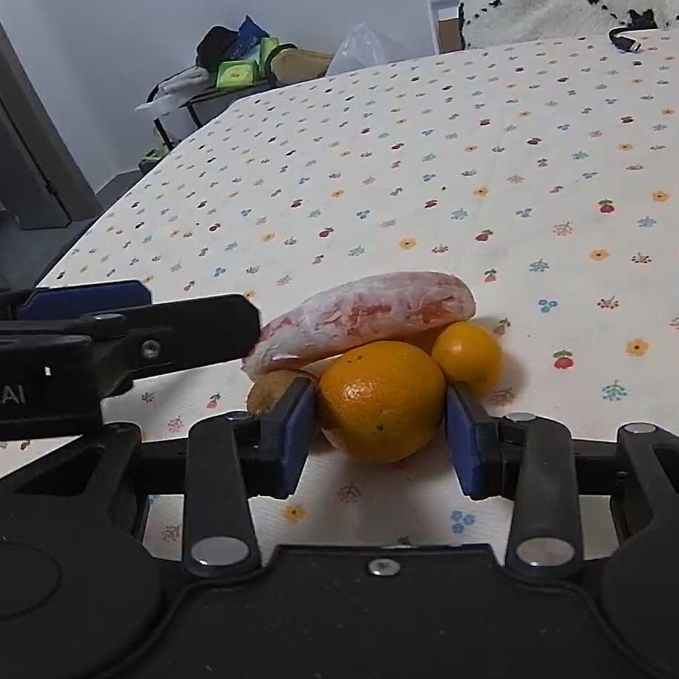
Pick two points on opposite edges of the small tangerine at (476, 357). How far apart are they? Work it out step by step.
True size ≈ 2.3 cm
Edge pixels: (435, 339), (501, 369)
Size in pixels = √((501 − 435)² + (369 − 339)²) = 72 px
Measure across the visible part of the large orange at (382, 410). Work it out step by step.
True size ≈ 3.3 cm
Edge pixels: (382, 340), (382, 464)
Size in pixels = 464 − 340 = 124 px
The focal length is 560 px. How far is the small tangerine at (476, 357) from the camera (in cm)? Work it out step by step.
Depth = focal length × true size / size in pixels = 560 × 2.3 / 72 = 17.9 cm
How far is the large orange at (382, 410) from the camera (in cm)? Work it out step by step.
Depth = focal length × true size / size in pixels = 560 × 3.3 / 124 = 14.9 cm
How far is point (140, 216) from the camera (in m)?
0.402
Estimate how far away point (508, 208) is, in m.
0.255
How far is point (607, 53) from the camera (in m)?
0.368
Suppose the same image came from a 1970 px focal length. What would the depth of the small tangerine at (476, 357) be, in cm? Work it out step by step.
Depth = focal length × true size / size in pixels = 1970 × 2.3 / 72 = 62.9 cm
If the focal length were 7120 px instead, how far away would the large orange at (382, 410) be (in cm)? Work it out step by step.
Depth = focal length × true size / size in pixels = 7120 × 3.3 / 124 = 189.5 cm
